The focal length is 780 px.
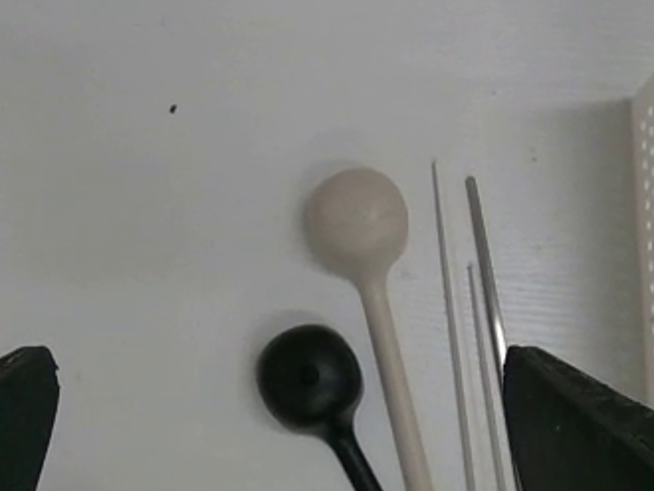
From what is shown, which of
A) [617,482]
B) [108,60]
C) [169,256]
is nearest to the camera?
[617,482]

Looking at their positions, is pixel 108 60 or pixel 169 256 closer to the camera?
pixel 169 256

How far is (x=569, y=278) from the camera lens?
349 millimetres

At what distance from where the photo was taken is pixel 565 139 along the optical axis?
364mm

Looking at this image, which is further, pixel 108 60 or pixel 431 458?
pixel 108 60

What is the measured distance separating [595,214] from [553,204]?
0.062 ft

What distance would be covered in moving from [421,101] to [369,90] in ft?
0.082

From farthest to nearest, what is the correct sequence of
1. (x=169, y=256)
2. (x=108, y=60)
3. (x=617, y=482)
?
(x=108, y=60)
(x=169, y=256)
(x=617, y=482)

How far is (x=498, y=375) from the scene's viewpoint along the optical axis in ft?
1.115

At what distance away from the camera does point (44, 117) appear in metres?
0.374

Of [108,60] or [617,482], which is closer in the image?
[617,482]

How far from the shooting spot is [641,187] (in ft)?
1.145

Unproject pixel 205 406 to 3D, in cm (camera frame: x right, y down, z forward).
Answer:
(-5.4, 7.2, 34.1)

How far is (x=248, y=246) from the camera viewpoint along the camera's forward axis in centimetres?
35.6

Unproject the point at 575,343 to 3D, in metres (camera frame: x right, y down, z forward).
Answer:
(0.109, 0.043, 0.343)

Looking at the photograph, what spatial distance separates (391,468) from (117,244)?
0.160 metres

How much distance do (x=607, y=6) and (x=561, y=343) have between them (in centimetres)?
16.4

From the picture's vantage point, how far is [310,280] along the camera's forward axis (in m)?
0.352

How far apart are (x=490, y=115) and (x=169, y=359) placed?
0.186m

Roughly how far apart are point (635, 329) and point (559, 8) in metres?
0.156

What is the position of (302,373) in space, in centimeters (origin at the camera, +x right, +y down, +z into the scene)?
(-1.0, 5.3, 32.0)

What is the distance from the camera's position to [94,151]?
369 millimetres

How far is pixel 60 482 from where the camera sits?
0.335 metres
